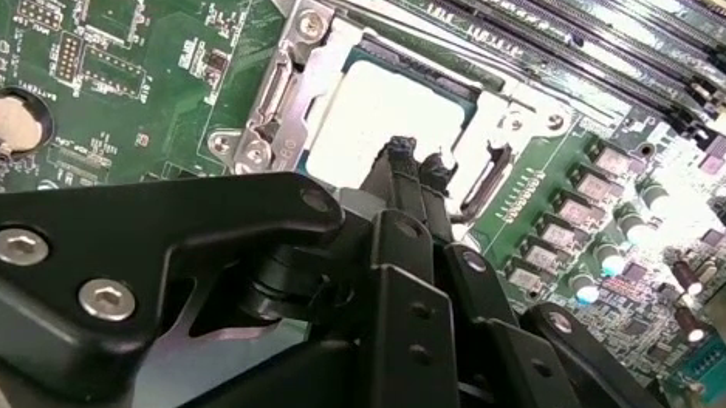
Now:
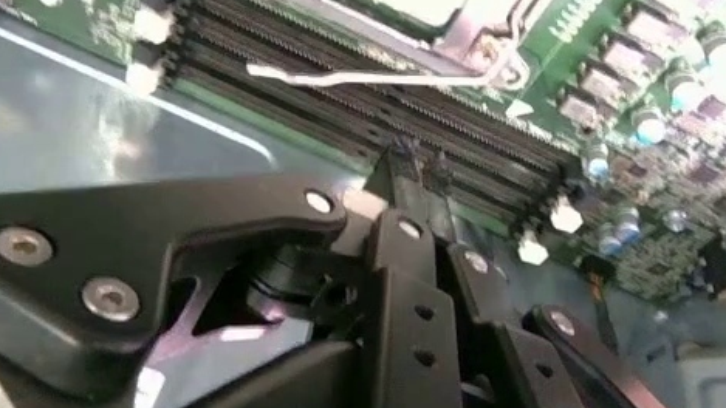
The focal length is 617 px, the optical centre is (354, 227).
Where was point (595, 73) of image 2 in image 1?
[535, 248]
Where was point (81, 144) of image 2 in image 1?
hidden
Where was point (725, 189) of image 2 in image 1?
[654, 339]
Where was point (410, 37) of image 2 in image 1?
hidden
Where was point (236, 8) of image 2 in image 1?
hidden
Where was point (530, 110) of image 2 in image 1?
hidden
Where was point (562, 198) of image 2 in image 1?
hidden
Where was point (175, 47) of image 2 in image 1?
hidden
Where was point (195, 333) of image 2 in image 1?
on the gripper
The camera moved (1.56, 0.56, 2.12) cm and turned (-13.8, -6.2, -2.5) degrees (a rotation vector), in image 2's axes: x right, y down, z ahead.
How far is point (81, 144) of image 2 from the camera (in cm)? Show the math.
Same point in image 1: hidden, so can't triangulate
Estimated depth ~ 19.3 cm
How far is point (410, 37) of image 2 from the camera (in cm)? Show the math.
Same point in image 1: hidden, so can't triangulate
Estimated depth ~ 18.5 cm
